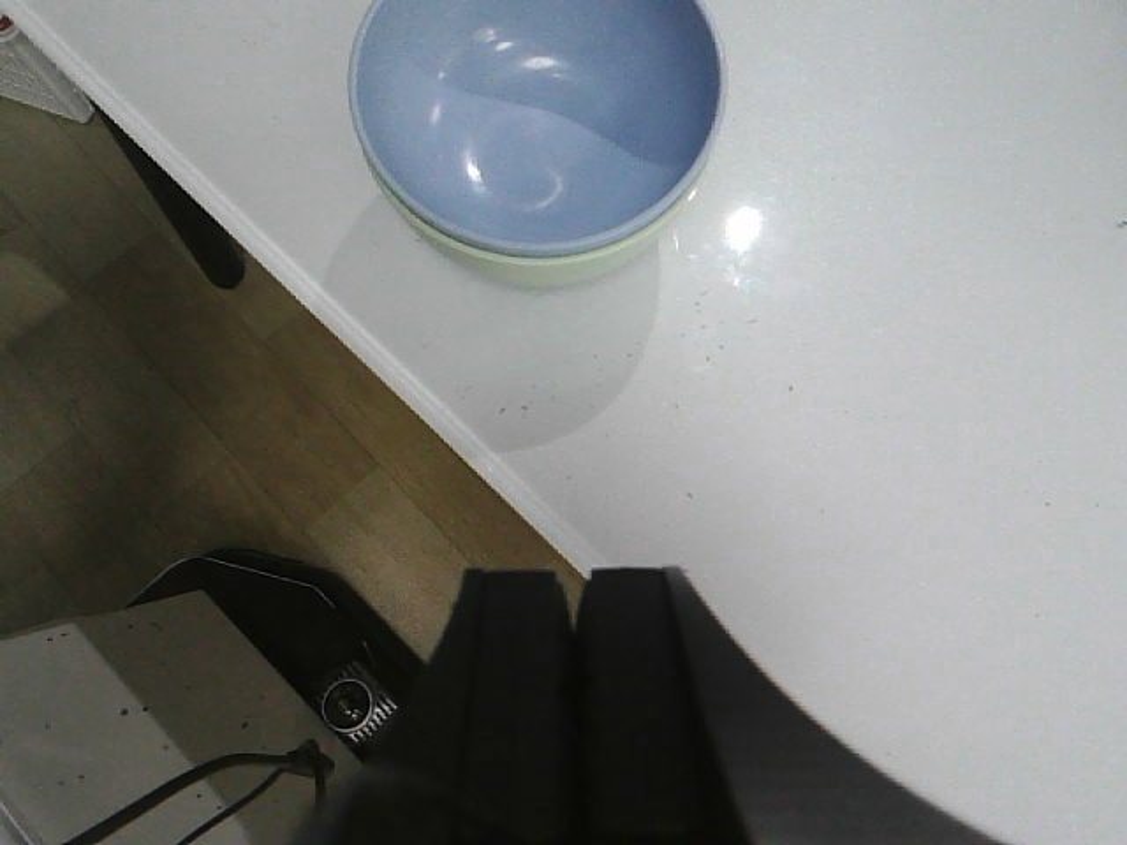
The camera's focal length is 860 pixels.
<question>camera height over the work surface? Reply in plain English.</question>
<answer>The camera is at 0.326 m.</answer>
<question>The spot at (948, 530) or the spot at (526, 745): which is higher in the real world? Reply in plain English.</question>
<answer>The spot at (526, 745) is higher.</answer>
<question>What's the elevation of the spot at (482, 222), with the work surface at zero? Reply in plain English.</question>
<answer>It's 0.019 m up.</answer>
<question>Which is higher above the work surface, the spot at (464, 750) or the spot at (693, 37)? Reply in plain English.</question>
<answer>It's the spot at (464, 750).</answer>
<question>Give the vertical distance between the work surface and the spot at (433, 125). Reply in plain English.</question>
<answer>Its height is 0.031 m.</answer>
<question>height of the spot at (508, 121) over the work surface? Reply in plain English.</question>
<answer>Its height is 0.020 m.</answer>
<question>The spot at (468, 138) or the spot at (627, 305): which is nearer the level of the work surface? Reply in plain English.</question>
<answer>It's the spot at (627, 305).</answer>
